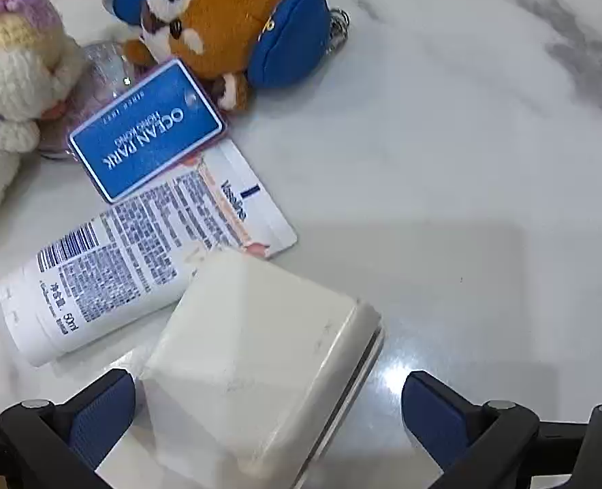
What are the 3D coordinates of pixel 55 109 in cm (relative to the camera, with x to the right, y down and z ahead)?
(-10.9, -6.1, 20.3)

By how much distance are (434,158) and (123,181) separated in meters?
0.126

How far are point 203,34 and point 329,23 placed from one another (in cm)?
5.4

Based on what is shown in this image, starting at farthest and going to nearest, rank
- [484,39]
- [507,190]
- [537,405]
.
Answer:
[484,39]
[507,190]
[537,405]

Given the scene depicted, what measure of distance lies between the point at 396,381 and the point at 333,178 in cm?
7.9

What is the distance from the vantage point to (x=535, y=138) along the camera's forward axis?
0.604 feet

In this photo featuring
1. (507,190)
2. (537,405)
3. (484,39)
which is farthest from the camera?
(484,39)

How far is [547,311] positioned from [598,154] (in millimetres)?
70

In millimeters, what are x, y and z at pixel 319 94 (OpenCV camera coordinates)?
(8, -63, 208)

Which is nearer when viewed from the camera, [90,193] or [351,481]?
[351,481]

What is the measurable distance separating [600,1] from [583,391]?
0.624ft

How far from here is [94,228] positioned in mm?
183

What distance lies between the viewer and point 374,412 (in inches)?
6.28

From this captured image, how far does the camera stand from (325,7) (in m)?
0.194

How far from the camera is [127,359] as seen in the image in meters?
0.178

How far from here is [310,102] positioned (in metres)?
0.207

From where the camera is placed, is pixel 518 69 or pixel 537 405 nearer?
pixel 537 405

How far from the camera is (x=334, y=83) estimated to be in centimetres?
20.8

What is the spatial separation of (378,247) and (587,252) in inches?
3.12

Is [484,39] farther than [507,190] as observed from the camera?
Yes

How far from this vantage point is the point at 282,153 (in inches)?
7.88

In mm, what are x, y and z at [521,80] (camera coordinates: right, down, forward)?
(95, -70, 195)

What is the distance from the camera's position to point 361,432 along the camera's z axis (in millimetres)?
158
